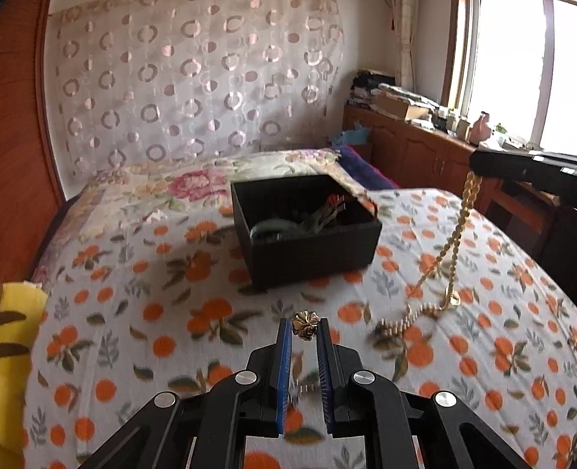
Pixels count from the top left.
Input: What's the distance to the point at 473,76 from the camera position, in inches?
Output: I'd estimate 54.4 inches.
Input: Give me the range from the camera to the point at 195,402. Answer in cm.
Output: About 6.6 centimeters from the camera.
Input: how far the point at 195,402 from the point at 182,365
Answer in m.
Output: They're about 0.131 meters apart.
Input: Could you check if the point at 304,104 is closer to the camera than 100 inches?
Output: yep
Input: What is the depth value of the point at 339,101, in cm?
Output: Depth: 210.1 centimeters.
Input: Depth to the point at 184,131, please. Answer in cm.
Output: It's about 182.6 centimeters away.
